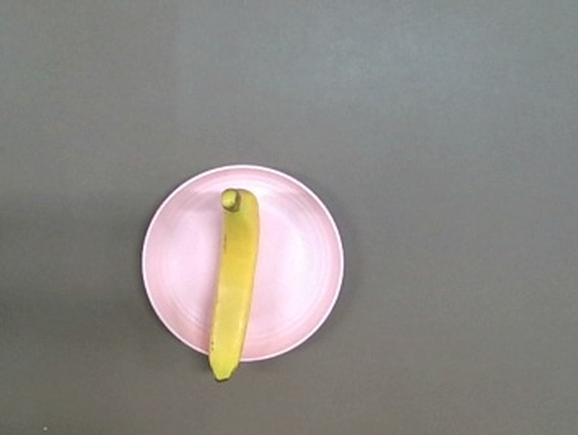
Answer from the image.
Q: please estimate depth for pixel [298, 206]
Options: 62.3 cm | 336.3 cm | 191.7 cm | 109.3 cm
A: 62.3 cm
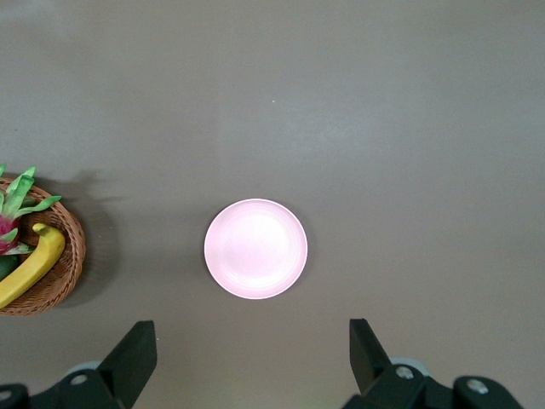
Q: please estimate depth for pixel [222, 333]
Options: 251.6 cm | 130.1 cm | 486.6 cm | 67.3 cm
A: 67.3 cm
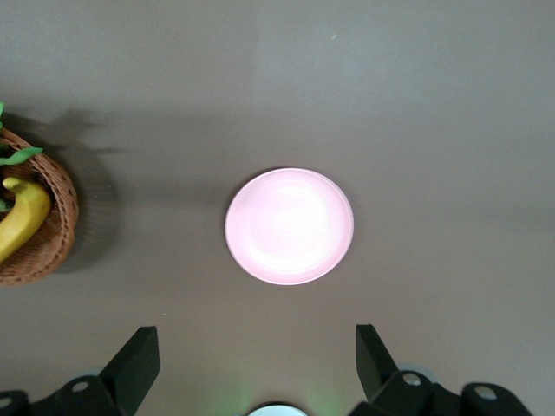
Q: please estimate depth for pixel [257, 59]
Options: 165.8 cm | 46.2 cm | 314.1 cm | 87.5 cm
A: 46.2 cm
